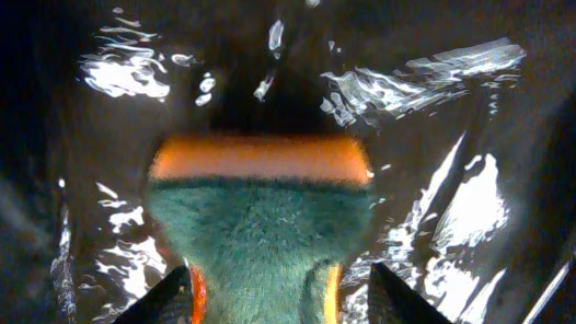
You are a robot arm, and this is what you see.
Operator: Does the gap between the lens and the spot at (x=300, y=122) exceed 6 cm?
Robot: Yes
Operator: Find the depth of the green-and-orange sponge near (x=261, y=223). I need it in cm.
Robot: About 9.0 cm.
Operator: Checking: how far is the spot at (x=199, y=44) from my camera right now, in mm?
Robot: The spot at (x=199, y=44) sits about 104 mm away.
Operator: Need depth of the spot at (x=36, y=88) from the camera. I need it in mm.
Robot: 104 mm.
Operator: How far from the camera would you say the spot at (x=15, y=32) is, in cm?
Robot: Roughly 9.5 cm.
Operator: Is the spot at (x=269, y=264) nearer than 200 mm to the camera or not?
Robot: Yes
